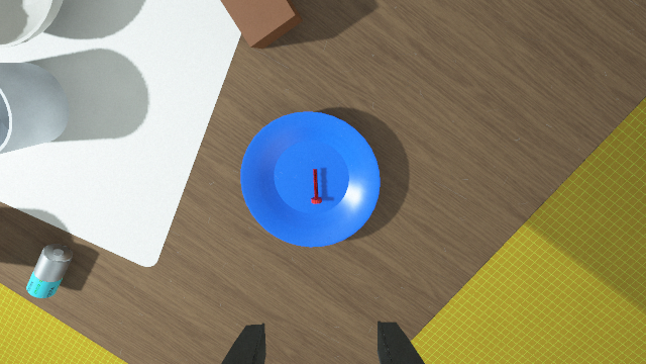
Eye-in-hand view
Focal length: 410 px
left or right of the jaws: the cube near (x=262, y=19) I'm going with left.
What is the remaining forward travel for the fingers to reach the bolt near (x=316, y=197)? 308 millimeters or so.
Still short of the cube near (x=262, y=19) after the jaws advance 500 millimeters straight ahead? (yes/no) no
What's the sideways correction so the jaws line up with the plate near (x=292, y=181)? 30 millimeters to the left to line up with the plate near (x=292, y=181).
